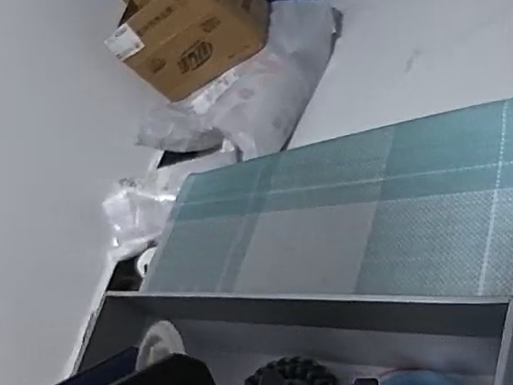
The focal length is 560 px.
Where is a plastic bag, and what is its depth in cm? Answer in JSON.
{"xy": [253, 107], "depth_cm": 100.6}
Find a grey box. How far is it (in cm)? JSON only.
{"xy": [461, 346], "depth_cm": 15.6}
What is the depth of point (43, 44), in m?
0.99
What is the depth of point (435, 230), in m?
0.22
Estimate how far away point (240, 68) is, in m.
1.06
